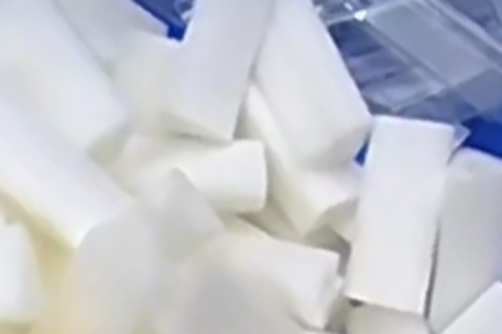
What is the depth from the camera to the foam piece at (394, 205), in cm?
29.8
